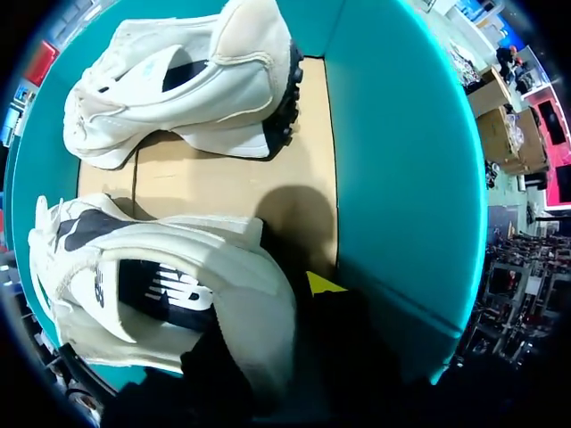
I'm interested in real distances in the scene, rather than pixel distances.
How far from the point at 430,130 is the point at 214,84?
9.3 cm

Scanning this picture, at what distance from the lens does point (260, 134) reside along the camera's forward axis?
5.25 inches

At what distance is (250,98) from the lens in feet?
0.291

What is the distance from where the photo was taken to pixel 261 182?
162mm

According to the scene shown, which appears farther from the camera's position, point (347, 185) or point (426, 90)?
point (347, 185)

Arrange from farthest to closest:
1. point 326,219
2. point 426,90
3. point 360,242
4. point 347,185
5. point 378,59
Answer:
1. point 326,219
2. point 347,185
3. point 360,242
4. point 378,59
5. point 426,90

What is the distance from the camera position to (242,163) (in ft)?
0.530

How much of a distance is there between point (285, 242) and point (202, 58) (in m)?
0.178

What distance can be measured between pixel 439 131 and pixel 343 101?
104 mm

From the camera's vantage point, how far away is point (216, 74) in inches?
2.60

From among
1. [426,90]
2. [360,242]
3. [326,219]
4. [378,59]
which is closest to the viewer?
[426,90]

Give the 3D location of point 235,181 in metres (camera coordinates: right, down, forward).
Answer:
(-0.047, -0.021, 0.161)

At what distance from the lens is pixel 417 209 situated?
0.208 ft

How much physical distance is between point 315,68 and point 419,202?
187 mm

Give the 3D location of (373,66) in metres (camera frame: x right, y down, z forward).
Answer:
(0.049, -0.081, 0.080)

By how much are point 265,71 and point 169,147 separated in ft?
0.447

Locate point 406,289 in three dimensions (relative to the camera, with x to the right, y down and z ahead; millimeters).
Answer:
(52, 38, 66)

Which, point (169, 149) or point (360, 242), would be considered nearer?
point (360, 242)

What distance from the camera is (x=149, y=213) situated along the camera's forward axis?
0.153 metres

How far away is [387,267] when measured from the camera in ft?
0.278

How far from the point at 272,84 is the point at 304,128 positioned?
84mm

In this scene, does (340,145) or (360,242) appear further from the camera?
(340,145)

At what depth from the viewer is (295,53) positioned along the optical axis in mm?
85
